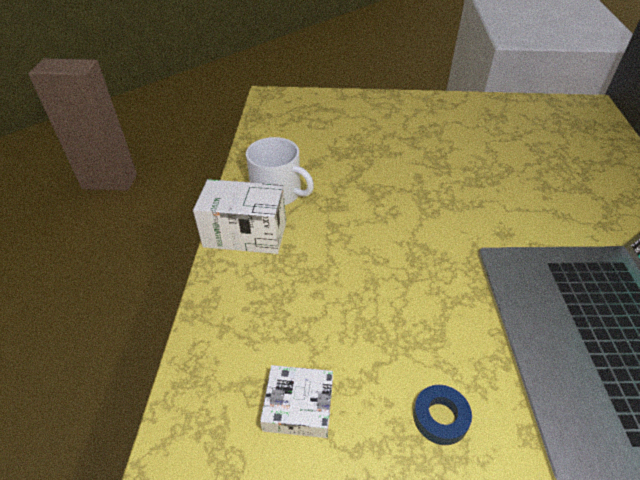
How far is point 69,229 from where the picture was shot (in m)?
2.050

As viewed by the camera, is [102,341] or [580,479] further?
[102,341]

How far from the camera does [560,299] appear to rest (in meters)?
0.645

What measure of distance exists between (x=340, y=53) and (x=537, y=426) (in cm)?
312.7

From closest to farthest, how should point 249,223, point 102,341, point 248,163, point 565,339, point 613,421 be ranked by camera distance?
point 613,421 → point 565,339 → point 249,223 → point 248,163 → point 102,341

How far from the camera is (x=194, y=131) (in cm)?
258.8

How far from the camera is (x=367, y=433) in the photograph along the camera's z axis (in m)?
0.530

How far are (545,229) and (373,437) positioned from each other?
0.448 m

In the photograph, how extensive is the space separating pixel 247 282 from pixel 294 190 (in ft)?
0.630

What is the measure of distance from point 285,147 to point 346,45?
2841 mm

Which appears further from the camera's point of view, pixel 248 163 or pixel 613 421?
pixel 248 163

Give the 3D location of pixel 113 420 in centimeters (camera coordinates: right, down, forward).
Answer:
(-63.6, 55.6, 145.6)

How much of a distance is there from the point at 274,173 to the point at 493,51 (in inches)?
30.56

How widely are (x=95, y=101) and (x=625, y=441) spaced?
201.9 cm

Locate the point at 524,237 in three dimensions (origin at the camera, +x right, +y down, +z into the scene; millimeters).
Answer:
(323, -4, 745)

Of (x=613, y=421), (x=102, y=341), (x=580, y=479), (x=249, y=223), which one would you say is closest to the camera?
(x=580, y=479)

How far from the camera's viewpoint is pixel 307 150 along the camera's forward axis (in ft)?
2.997

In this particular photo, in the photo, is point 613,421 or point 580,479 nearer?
point 580,479

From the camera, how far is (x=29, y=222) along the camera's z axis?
2.082m

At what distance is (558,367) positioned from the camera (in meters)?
0.573

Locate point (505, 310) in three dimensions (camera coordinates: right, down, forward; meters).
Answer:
(0.248, 0.094, 0.632)

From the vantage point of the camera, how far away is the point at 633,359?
1.899 feet

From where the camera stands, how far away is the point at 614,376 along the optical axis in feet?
1.851
